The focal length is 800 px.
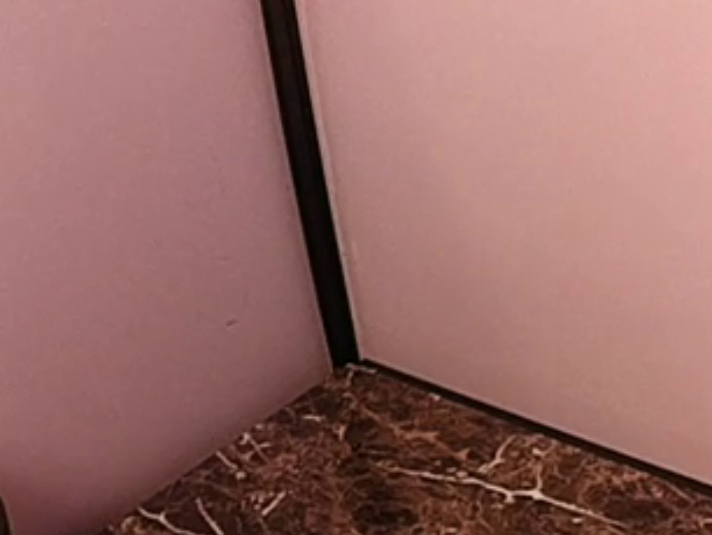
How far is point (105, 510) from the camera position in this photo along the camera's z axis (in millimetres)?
883

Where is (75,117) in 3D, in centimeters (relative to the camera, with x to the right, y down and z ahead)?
(-29.1, -15.7, 78.6)

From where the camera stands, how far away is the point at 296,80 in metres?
0.95

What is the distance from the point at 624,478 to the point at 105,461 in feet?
1.89

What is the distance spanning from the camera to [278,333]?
1.04 meters

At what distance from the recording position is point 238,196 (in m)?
0.95

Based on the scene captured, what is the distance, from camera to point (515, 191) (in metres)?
0.79

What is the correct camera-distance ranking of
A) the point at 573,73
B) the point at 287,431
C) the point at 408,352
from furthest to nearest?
1. the point at 408,352
2. the point at 287,431
3. the point at 573,73

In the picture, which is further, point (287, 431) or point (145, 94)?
point (287, 431)

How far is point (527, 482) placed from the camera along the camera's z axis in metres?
0.78

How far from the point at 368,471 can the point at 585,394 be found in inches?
9.77

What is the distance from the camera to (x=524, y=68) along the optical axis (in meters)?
0.72

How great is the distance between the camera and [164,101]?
85.7cm

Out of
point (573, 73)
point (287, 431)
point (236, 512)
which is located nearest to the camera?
point (573, 73)

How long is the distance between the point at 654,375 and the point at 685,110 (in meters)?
0.27

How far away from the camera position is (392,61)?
2.777ft

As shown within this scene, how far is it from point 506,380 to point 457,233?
18.2cm

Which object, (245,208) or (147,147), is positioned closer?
(147,147)

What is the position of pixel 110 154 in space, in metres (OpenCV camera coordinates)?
(-0.262, -0.122, 0.823)

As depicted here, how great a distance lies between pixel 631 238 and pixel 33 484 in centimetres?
67.5

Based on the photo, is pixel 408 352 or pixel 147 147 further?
pixel 408 352

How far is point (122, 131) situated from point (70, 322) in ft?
0.68

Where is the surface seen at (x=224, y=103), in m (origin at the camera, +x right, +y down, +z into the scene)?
(-0.155, -0.191, 0.914)
